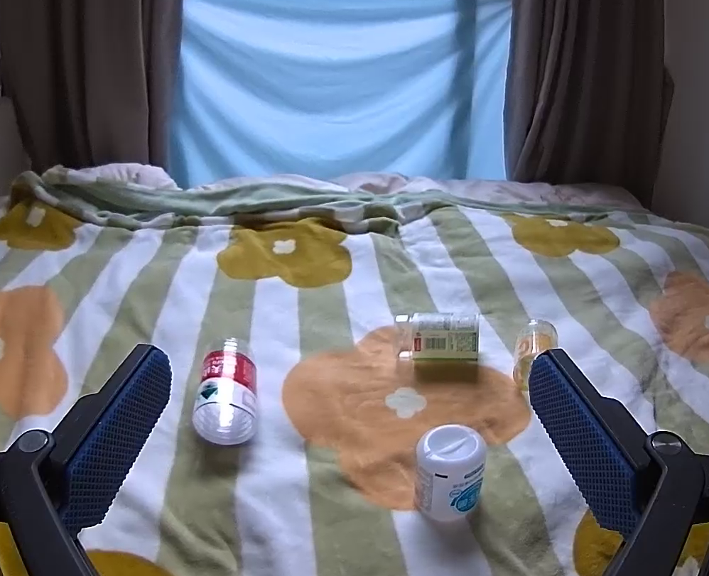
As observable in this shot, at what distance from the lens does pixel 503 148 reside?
1.369m

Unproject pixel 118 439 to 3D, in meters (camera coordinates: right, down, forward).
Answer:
(-0.052, 0.036, 0.085)

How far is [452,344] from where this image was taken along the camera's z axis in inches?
20.45

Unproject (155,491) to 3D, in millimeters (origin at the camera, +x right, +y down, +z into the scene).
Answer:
(-182, 196, 349)

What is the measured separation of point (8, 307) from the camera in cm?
48.6

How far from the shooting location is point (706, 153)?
991mm

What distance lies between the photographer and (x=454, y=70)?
4.121 ft

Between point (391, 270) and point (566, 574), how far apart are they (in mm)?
562

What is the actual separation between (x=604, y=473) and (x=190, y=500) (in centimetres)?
37.5

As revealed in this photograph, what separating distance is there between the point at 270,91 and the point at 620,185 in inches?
48.18

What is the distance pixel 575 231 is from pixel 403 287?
0.410 metres

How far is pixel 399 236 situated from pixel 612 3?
1.111 metres

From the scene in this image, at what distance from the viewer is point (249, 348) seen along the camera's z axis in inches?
22.30

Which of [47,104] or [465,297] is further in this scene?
[47,104]

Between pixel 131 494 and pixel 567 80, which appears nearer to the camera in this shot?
pixel 131 494

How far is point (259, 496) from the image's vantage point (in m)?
0.362

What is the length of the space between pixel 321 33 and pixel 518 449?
1.218 metres

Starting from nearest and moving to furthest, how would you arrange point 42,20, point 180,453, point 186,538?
point 186,538, point 180,453, point 42,20

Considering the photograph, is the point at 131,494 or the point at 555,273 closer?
the point at 131,494

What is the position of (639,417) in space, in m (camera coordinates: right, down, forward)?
(0.338, 0.167, 0.429)

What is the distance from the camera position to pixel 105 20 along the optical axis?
831 millimetres

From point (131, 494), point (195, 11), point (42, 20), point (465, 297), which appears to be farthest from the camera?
point (195, 11)

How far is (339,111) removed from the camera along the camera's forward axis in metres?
1.271
